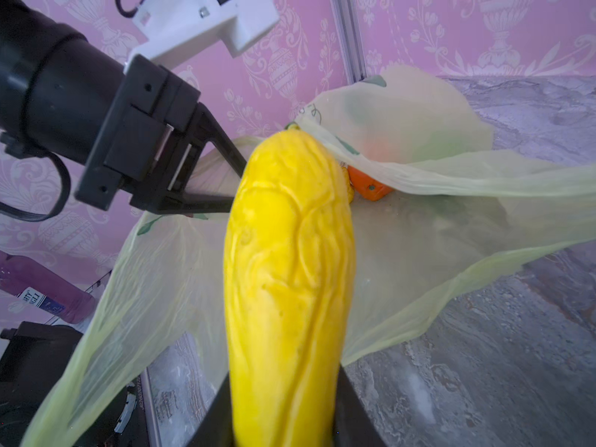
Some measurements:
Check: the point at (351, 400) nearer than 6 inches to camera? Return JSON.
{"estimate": true}

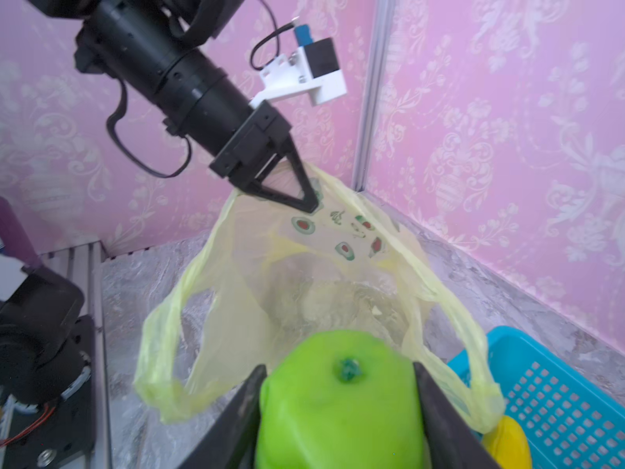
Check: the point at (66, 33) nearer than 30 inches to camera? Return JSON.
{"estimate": true}

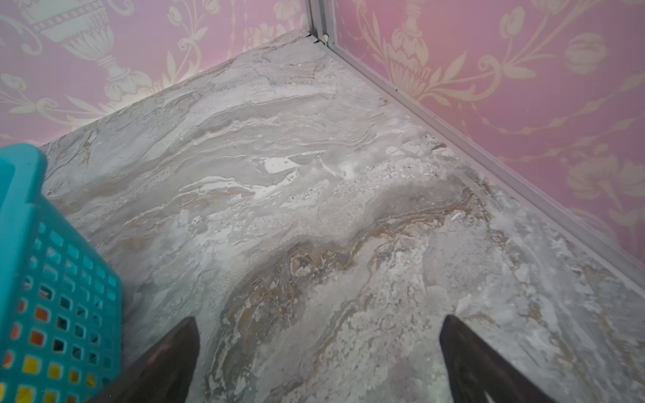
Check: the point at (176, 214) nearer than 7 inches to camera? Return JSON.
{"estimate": false}

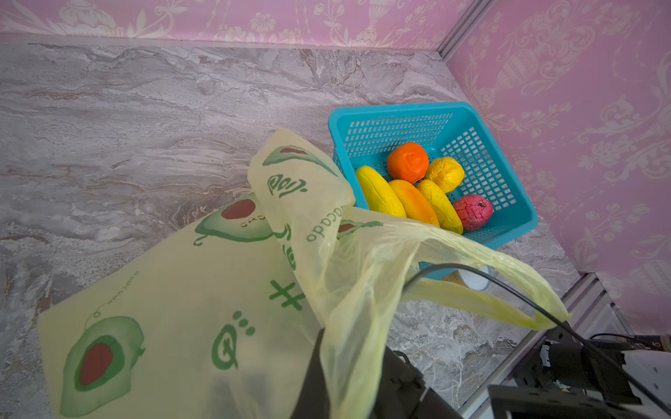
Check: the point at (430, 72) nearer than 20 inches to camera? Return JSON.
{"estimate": false}

